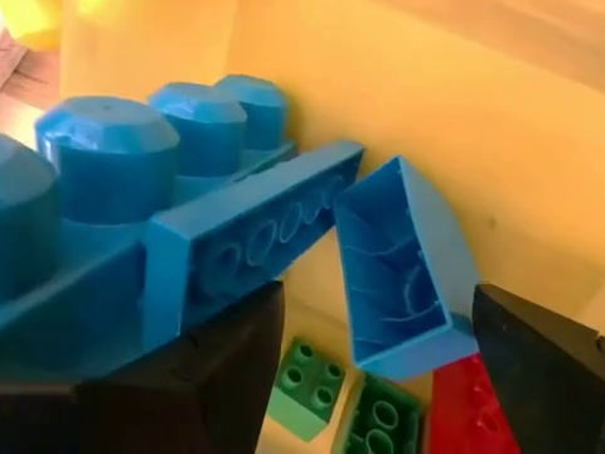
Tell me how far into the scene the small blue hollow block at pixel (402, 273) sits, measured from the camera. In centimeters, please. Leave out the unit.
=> 13.5
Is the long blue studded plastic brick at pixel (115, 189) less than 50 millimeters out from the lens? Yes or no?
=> no
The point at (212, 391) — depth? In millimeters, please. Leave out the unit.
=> 64
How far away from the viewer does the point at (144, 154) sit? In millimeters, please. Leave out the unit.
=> 83
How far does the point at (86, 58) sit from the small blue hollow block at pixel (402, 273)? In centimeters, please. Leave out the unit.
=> 15.4
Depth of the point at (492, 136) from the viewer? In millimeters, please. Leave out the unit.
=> 140
